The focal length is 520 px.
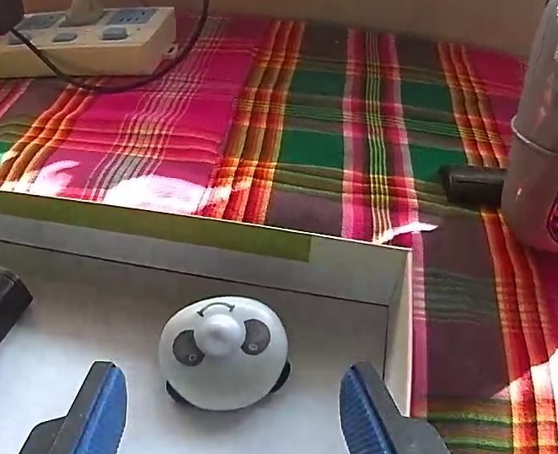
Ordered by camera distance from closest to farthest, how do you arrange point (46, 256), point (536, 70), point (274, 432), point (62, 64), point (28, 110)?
point (274, 432), point (536, 70), point (46, 256), point (28, 110), point (62, 64)

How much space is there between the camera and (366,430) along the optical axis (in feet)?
0.316

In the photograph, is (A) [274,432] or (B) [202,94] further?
(B) [202,94]

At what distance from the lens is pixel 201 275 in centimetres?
21.6

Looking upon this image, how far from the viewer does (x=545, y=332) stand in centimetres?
20.7

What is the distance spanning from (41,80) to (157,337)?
9.90 inches

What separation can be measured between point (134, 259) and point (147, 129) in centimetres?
10.9

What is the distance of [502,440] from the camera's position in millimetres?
172

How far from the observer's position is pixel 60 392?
176 millimetres

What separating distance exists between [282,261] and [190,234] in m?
0.038

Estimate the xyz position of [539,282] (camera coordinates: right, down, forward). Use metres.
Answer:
(0.126, 0.025, 0.227)

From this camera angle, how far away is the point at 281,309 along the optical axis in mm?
208

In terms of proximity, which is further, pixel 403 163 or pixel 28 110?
pixel 28 110

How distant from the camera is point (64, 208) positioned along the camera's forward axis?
20.3cm

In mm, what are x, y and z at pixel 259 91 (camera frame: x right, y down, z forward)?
(-12, -90, 337)

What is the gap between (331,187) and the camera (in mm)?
268

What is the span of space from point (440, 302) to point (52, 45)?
1.024 feet

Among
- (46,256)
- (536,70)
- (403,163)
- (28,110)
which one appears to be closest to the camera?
(536,70)

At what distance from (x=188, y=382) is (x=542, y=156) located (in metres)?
0.171

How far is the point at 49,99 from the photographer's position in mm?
324

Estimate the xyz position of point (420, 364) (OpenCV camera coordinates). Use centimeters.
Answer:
(5.6, 5.4, 19.5)

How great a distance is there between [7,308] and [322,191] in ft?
0.531

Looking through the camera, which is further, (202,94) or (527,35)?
(527,35)
